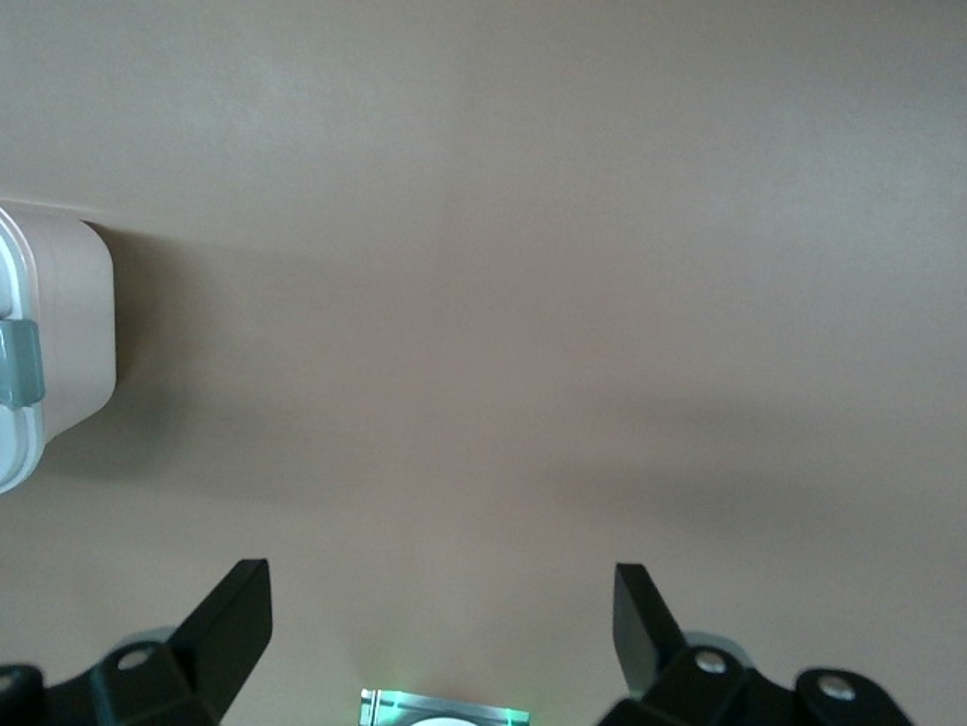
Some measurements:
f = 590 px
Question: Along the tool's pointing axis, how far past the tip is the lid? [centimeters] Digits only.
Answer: 26.5

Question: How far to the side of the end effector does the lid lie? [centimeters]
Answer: left: 32.5

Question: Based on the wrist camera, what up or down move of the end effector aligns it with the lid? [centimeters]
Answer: up: 2.5

